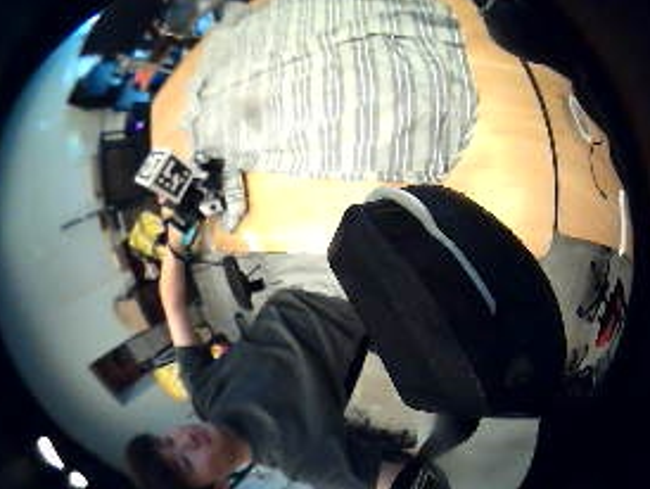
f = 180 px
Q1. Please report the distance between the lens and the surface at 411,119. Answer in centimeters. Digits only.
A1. 23.0

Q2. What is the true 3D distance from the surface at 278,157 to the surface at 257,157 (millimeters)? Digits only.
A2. 61

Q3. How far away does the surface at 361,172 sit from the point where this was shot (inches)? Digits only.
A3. 11.5

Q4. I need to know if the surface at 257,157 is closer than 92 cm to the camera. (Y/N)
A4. Y

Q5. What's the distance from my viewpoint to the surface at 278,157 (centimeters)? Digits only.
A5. 34.8

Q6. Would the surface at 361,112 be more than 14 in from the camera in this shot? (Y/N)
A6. N

